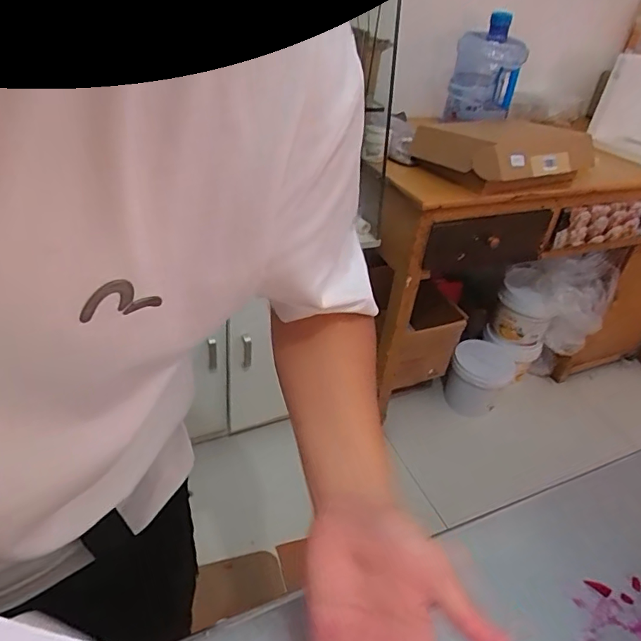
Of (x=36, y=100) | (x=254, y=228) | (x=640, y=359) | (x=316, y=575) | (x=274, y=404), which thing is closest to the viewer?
(x=36, y=100)

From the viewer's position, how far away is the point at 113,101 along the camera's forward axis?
183 millimetres

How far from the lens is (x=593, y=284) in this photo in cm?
139.0

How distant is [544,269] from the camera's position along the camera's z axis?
4.791 feet

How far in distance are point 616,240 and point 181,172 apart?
140.3cm

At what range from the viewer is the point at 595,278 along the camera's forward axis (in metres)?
1.391

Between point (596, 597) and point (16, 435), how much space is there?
469 mm

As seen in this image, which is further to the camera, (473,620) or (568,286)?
(568,286)

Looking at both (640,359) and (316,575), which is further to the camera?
(640,359)

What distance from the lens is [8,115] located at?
0.547 ft

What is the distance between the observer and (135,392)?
0.313 m

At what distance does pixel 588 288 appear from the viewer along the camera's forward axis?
4.602 feet

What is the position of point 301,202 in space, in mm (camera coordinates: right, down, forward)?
(-10, -64, 263)

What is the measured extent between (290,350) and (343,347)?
1.64 inches

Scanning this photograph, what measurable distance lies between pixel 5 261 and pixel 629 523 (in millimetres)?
599

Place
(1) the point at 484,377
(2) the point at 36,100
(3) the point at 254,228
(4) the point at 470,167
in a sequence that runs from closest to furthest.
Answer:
(2) the point at 36,100, (3) the point at 254,228, (4) the point at 470,167, (1) the point at 484,377

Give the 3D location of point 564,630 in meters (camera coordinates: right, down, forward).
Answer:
(0.200, 0.254, 0.399)

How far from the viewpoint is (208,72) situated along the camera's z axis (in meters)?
0.202

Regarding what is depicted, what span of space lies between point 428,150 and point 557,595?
3.240 ft

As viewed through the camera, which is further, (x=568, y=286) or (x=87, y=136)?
(x=568, y=286)

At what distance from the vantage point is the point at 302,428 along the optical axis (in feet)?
1.154

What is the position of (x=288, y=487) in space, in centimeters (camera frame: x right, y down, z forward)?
(-8.9, 46.1, 134.9)

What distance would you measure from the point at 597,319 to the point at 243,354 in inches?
40.21
